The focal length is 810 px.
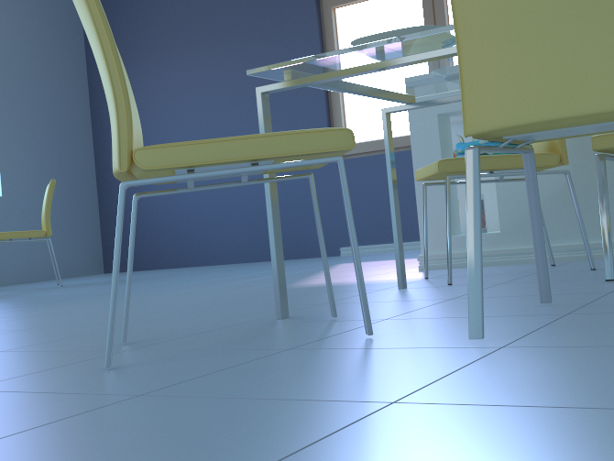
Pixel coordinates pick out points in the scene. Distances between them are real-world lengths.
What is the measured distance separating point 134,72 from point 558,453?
6.89 metres

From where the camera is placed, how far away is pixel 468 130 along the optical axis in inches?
51.6

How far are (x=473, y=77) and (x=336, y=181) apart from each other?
15.6 ft

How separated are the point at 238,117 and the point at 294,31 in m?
0.84

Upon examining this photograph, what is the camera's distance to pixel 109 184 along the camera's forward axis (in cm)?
737

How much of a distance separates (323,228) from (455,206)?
2.89 meters

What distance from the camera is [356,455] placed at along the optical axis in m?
0.71

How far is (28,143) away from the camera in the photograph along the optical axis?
22.6 feet

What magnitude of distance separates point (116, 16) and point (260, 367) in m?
6.53

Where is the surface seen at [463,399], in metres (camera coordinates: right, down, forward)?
(0.17, 0.18, 0.89)

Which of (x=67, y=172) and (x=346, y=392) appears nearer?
(x=346, y=392)

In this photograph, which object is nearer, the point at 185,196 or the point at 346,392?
the point at 346,392

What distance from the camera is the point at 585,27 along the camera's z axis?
1191 mm

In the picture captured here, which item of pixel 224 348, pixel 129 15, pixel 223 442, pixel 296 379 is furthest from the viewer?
pixel 129 15

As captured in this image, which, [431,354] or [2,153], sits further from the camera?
[2,153]

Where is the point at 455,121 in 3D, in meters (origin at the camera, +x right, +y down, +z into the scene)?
(0.65, -0.48, 3.51)

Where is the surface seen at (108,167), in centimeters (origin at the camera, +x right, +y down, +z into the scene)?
(-176, -57, 737)

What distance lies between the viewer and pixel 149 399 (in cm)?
109

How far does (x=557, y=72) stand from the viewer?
1217mm

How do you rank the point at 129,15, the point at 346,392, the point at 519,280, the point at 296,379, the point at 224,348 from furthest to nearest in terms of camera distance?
the point at 129,15 → the point at 519,280 → the point at 224,348 → the point at 296,379 → the point at 346,392

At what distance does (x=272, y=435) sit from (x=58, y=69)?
22.7 ft

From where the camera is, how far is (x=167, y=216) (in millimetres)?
7013

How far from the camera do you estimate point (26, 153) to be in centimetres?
687
